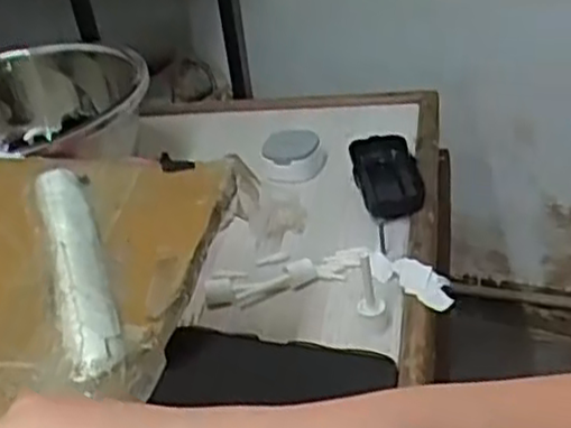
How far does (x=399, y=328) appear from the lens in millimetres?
568

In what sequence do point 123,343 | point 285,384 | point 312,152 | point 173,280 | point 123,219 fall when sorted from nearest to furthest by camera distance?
1. point 123,343
2. point 173,280
3. point 123,219
4. point 285,384
5. point 312,152

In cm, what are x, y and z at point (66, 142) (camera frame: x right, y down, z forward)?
(-18.9, -6.2, 69.7)

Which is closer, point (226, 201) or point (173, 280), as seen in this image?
point (173, 280)

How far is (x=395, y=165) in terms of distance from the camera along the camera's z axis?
77.6 cm

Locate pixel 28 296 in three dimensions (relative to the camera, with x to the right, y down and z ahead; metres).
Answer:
(-0.133, 0.043, 0.416)

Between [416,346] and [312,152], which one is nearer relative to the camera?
[416,346]

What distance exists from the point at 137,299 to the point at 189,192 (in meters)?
0.093

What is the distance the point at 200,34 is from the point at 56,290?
1.286 metres

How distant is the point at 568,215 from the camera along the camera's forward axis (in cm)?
153.5

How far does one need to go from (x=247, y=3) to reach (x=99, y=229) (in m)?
1.358

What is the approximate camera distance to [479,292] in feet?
5.710

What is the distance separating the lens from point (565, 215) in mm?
1537

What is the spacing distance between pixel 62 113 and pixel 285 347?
0.436m

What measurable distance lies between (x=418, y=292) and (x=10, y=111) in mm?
447

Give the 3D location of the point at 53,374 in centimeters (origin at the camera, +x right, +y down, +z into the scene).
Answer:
(-10.3, 7.1, 35.8)

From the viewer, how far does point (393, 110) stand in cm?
90.2

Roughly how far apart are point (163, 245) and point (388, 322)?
20.4 centimetres

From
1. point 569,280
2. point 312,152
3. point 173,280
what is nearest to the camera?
point 173,280

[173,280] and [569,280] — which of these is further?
[569,280]

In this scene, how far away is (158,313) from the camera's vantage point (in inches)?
15.41

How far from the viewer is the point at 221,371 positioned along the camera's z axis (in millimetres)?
545

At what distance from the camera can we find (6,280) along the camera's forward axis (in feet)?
1.410
